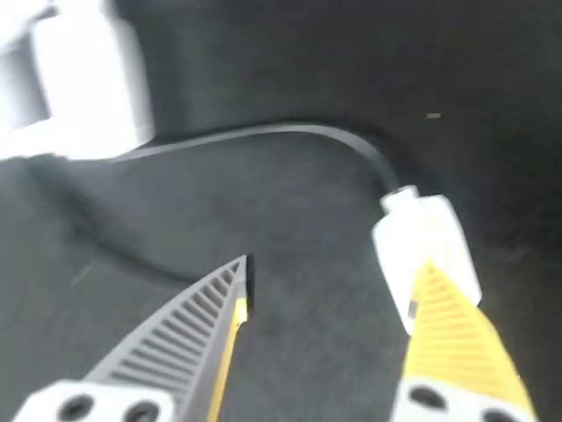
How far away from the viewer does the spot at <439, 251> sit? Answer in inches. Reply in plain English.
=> The distance between the lens and the spot at <439, 251> is 5.7 inches.
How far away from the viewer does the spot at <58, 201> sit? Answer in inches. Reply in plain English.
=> The distance between the lens and the spot at <58, 201> is 7.4 inches.
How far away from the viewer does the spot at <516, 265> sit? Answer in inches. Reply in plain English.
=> The distance between the lens and the spot at <516, 265> is 6.6 inches.
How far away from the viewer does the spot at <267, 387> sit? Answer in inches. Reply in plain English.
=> The distance between the lens and the spot at <267, 387> is 8.0 inches.
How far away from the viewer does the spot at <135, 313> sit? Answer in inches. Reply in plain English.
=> The distance between the lens and the spot at <135, 313> is 7.9 inches.
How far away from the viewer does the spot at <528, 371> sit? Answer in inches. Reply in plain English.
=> The distance between the lens and the spot at <528, 371> is 7.1 inches.
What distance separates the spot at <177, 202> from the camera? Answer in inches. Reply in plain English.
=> The distance between the lens and the spot at <177, 202> is 7.1 inches.
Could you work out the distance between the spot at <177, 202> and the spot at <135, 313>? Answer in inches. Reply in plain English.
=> The real-world distance between the spot at <177, 202> and the spot at <135, 313> is approximately 2.5 inches.
